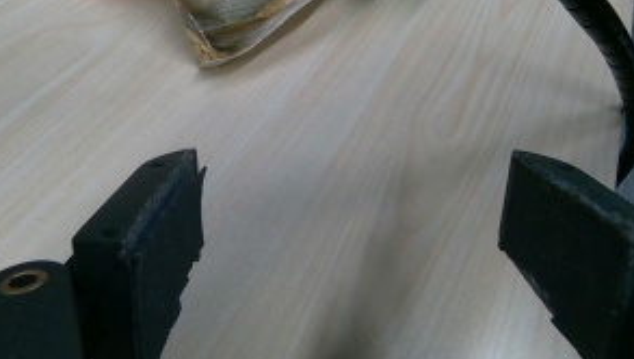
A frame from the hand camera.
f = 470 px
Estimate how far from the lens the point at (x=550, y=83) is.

The point at (x=550, y=83) sits about 22.3 centimeters away.

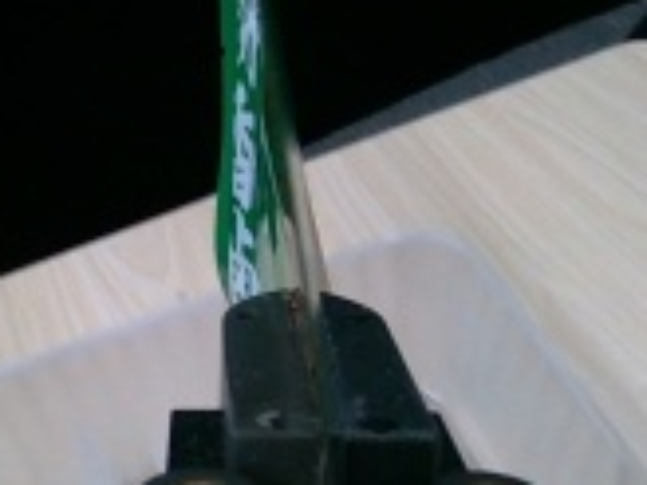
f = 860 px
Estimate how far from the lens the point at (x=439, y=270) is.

The point at (x=439, y=270) sits about 35.9 centimeters away.

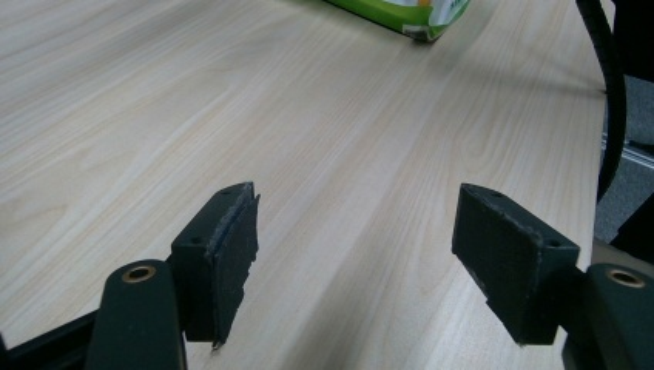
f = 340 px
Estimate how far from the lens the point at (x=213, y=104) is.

The point at (x=213, y=104) sits about 21.2 centimeters away.

